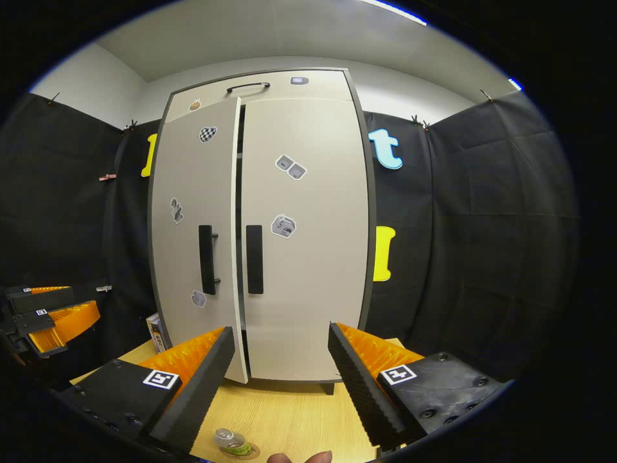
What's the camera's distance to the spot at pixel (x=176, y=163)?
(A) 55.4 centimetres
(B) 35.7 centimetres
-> (B) 35.7 centimetres
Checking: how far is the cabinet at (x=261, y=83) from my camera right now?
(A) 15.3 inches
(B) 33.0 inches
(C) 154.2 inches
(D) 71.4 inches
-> (A) 15.3 inches
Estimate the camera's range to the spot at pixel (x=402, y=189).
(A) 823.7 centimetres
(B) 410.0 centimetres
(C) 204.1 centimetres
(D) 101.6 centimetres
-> (D) 101.6 centimetres
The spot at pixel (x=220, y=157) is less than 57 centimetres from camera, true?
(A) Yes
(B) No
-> (A) Yes
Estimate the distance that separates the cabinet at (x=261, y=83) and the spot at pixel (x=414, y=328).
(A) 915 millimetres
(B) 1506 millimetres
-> (B) 1506 millimetres
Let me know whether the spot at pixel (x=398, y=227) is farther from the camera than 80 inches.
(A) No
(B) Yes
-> (A) No
